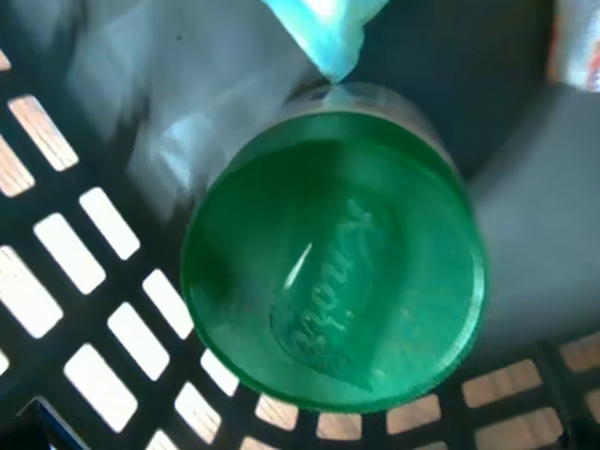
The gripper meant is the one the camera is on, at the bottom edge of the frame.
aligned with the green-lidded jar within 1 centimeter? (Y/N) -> N
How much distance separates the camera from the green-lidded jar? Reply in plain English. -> Its depth is about 11.1 centimeters.
